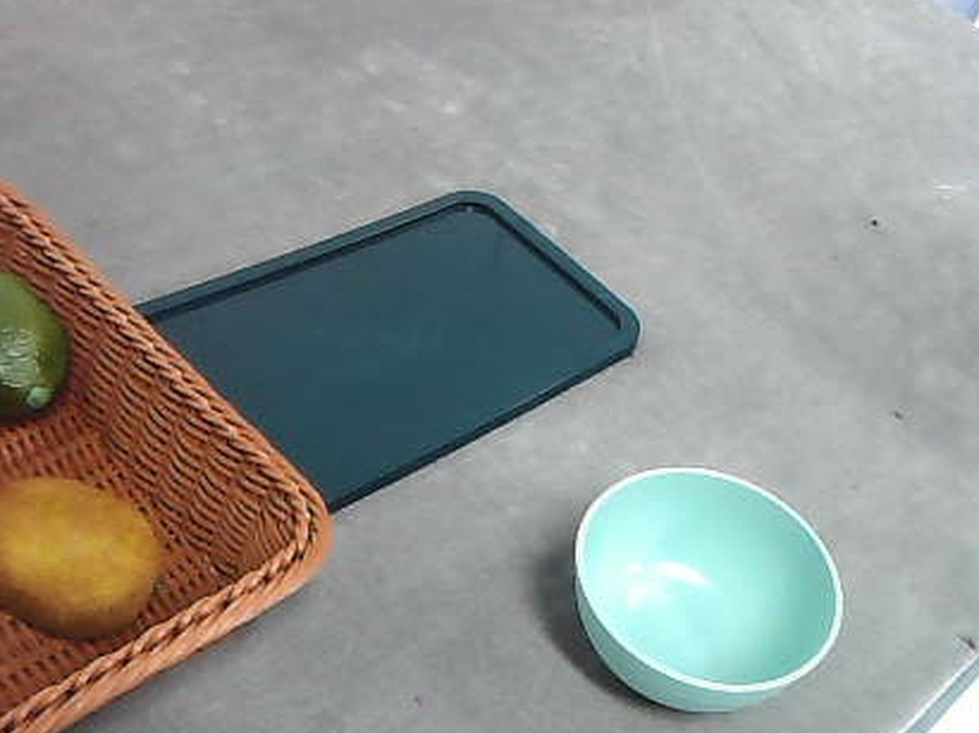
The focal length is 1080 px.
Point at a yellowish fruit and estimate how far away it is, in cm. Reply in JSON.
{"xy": [65, 557], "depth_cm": 40.9}
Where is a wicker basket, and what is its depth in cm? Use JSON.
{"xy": [165, 462], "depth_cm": 47.6}
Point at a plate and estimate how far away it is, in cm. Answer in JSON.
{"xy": [392, 335], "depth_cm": 59.8}
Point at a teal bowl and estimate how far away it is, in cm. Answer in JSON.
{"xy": [707, 588], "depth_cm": 53.5}
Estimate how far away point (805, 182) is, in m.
0.790
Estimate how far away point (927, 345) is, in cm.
70.0
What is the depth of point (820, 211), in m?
0.771
